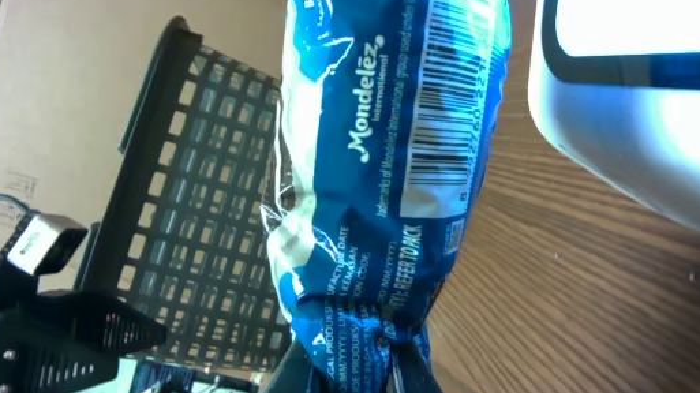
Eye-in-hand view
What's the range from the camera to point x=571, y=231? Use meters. Depth: 0.176 meters.
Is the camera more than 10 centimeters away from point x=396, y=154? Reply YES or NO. NO.
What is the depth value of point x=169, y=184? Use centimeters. Its depth is about 51.0 centimeters.
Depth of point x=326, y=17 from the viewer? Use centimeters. Around 6.9 centimeters.
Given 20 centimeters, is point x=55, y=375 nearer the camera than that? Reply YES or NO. NO.
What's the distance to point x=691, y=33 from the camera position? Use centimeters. Close to 6.8 centimeters.
